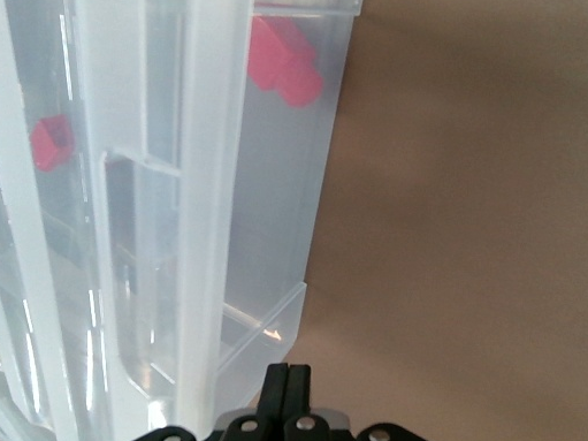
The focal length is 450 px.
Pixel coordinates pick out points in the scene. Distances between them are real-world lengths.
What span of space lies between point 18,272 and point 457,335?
0.250 m

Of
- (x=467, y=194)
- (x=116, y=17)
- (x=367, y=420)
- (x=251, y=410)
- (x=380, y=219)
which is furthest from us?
(x=367, y=420)

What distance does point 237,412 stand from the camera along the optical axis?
0.429 feet

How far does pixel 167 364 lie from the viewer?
0.181 meters

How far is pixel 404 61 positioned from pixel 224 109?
0.149 meters

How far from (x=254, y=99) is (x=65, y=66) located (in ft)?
0.274

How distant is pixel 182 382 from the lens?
177 millimetres

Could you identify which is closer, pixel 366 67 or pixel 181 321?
pixel 181 321

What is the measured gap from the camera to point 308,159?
282mm

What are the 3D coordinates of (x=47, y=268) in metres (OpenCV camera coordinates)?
(-0.115, 0.023, 0.213)

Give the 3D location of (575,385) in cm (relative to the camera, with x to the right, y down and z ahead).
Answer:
(16.5, 9.7, 24.9)

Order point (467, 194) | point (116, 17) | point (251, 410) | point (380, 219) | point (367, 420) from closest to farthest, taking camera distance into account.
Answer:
point (251, 410)
point (116, 17)
point (467, 194)
point (380, 219)
point (367, 420)

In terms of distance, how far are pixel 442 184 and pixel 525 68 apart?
0.074m

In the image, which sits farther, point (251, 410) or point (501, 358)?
point (501, 358)

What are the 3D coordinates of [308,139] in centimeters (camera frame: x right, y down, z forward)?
(0.9, -4.9, 27.3)

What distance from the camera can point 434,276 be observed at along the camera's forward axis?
277 millimetres

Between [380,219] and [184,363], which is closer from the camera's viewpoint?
[184,363]

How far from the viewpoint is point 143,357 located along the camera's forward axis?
19.3 centimetres

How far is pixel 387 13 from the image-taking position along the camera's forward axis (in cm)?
24.2

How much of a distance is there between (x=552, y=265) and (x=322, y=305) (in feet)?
0.525

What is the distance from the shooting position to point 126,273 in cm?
18.7

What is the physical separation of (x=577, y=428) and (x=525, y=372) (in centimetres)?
4.4

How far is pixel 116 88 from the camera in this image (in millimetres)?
163
